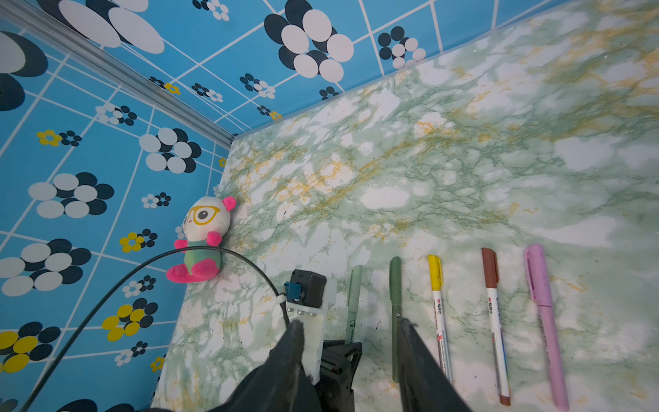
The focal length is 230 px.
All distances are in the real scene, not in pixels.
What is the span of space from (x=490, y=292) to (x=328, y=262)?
0.234m

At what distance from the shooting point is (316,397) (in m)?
0.186

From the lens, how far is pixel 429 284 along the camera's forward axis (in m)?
0.297

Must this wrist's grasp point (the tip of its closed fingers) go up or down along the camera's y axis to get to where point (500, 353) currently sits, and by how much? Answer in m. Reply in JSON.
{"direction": "down", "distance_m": 0.096}

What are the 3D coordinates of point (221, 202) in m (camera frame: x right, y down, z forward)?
(-0.319, 0.004, 0.576)

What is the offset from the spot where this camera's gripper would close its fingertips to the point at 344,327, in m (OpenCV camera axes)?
(-0.005, 0.125, 0.245)

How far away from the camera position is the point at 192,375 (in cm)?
48.1

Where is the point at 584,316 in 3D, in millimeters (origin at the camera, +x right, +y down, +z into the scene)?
(223, 104, 217)

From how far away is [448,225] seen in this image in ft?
1.012

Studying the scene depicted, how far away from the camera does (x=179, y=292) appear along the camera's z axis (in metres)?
0.650

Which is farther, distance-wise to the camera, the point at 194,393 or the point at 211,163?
the point at 211,163

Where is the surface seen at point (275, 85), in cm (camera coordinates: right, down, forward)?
(-18.1, -26.7, 56.9)

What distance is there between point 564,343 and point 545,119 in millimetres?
239

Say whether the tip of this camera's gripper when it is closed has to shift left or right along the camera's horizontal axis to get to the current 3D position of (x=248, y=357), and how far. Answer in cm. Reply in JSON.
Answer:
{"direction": "left", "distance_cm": 18.1}

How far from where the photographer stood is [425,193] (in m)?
0.340

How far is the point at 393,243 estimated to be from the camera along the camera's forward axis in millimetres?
340

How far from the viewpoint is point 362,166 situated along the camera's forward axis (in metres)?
0.420

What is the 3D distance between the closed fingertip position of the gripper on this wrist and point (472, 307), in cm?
23.2

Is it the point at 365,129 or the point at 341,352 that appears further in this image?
the point at 365,129

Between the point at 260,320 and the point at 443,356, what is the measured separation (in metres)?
0.321

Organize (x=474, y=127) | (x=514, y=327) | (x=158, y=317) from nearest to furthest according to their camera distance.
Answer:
(x=514, y=327) < (x=474, y=127) < (x=158, y=317)

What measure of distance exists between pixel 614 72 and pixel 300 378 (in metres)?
0.425

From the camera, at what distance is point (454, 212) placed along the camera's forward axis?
31.0cm

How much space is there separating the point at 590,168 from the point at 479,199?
11.1 centimetres

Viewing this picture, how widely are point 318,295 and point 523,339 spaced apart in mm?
212

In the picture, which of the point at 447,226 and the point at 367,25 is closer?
the point at 447,226

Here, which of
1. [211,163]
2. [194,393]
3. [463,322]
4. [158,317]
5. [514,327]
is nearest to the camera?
[514,327]
